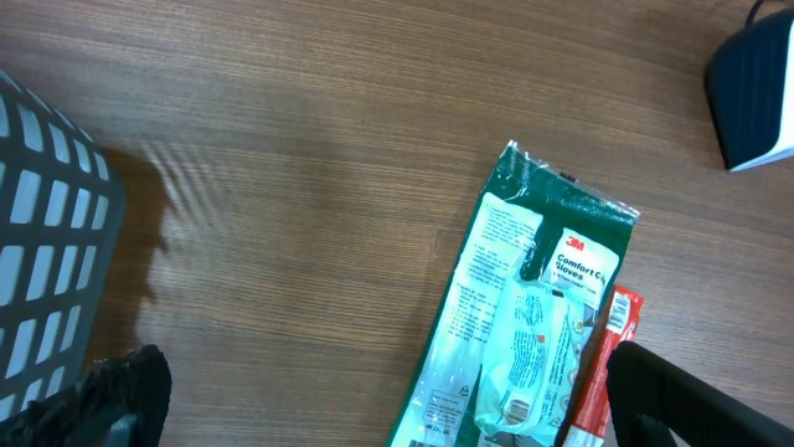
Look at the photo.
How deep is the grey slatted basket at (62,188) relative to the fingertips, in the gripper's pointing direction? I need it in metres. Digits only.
0.120

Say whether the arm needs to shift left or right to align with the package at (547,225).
right

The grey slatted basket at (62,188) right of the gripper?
no

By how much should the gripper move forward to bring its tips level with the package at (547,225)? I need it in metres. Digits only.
0.222

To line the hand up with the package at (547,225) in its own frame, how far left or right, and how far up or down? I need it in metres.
right by 0.122, then down by 0.072

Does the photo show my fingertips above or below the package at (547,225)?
below

